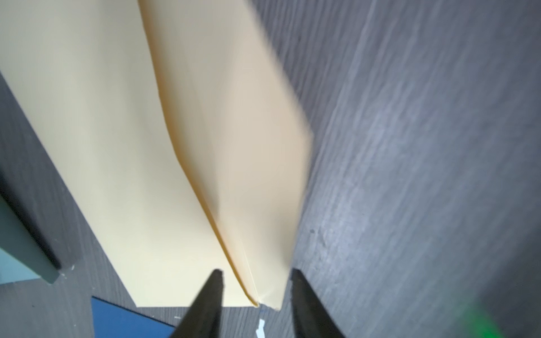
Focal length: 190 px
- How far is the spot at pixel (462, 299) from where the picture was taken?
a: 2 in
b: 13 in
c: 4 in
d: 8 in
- c
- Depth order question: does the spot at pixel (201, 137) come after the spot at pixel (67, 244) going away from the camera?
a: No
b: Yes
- a
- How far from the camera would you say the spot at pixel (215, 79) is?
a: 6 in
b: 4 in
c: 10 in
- b
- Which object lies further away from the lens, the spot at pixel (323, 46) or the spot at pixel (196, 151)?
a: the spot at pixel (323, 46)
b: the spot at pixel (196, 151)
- b
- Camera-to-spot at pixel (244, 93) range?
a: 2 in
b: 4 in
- b
